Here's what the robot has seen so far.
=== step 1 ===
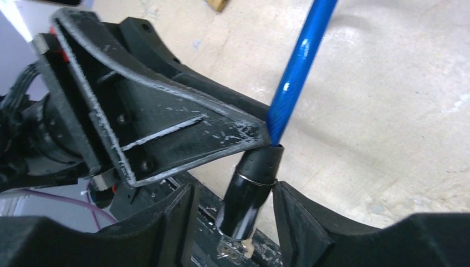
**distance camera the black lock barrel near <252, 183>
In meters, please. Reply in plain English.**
It's 0.129 m away.

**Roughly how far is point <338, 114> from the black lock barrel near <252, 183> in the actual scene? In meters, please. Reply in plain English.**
The distance is about 0.184 m.

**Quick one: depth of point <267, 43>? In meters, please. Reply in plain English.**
Point <267, 43> sits about 0.318 m away.

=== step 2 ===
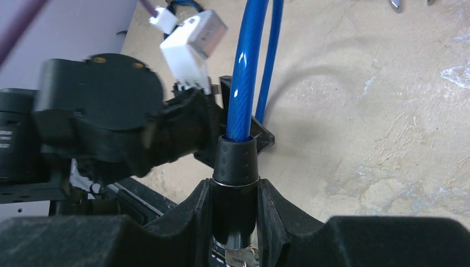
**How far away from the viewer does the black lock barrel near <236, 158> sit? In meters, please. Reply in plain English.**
It's roughly 0.116 m from the lens.

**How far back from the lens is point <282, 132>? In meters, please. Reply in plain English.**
The camera is 0.330 m from point <282, 132>.

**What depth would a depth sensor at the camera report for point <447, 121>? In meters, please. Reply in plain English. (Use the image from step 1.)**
About 0.223 m from the camera.

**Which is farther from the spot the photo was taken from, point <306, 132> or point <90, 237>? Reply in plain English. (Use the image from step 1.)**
Point <306, 132> is the farther one.

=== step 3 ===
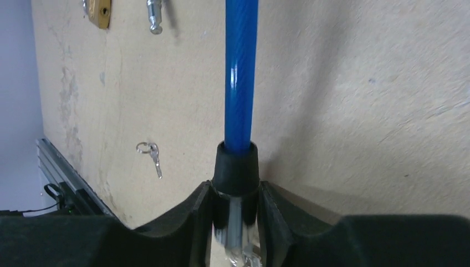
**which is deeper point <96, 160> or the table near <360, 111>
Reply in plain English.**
I'd go with point <96, 160>.

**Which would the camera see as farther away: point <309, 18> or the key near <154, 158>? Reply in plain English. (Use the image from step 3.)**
The key near <154, 158> lies farther out.

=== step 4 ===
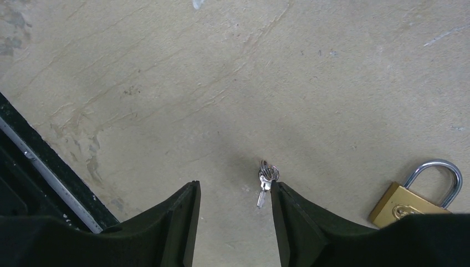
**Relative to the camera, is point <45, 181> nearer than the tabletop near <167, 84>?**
no

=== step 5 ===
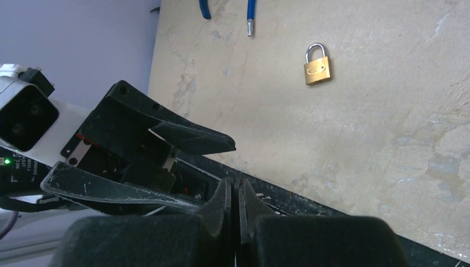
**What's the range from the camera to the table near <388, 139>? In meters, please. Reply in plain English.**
About 0.281 m from the camera.

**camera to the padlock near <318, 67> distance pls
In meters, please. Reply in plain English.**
Depth: 0.337 m.

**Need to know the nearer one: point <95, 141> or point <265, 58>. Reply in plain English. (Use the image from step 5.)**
Point <95, 141> is nearer the lens.

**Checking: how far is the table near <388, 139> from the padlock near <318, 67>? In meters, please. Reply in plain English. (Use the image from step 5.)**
The distance is about 0.132 m.

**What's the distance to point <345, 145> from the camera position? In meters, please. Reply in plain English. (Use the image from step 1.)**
Maybe 0.266 m.

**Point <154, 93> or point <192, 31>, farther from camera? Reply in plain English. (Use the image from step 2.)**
Point <192, 31>, I'd say.

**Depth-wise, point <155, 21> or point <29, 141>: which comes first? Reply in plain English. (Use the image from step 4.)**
point <155, 21>

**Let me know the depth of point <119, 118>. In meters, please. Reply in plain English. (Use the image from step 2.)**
I'd say 0.137 m.

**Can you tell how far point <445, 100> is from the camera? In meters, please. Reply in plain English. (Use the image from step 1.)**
Point <445, 100> sits about 0.225 m away.

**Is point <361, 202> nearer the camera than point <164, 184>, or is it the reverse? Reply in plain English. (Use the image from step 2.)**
It's point <361, 202>.

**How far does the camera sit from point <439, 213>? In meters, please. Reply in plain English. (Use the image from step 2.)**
Depth: 0.219 m.

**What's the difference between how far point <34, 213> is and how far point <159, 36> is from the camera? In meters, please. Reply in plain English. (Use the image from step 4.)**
Looks like 0.040 m.

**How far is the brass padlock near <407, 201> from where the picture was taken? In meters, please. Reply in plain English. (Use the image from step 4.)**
Somewhere near 0.152 m.

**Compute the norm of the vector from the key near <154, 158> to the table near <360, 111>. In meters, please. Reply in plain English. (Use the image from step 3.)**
roughly 0.191 m

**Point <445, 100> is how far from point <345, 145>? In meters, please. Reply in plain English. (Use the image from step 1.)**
Around 0.099 m.

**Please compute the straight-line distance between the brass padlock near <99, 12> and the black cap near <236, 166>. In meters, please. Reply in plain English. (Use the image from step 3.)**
Estimated: 0.250 m.

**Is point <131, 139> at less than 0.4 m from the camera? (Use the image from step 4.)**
yes

